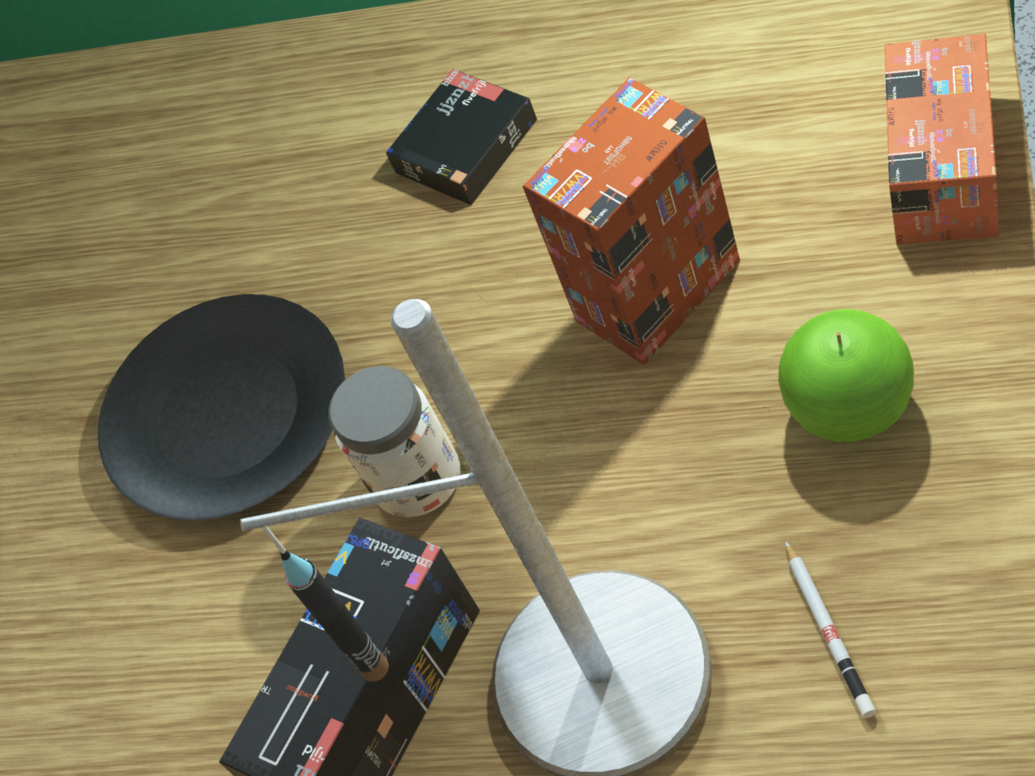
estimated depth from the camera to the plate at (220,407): 129 cm.
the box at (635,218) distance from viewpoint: 112 cm.
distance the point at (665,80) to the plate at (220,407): 41 cm.
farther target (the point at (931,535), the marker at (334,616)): The point at (931,535).
